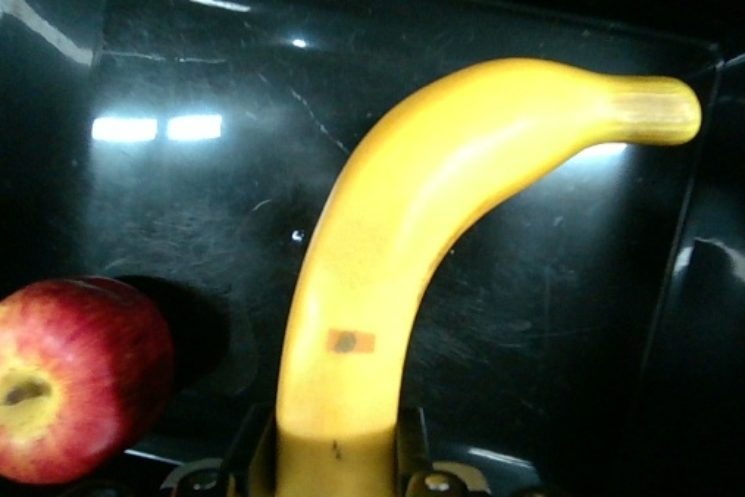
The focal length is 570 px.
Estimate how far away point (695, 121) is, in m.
0.160
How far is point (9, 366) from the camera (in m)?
0.181
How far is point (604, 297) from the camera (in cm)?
23.4
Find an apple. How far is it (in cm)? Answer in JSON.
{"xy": [58, 377], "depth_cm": 18.1}
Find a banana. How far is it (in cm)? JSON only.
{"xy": [478, 134], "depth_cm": 14.1}
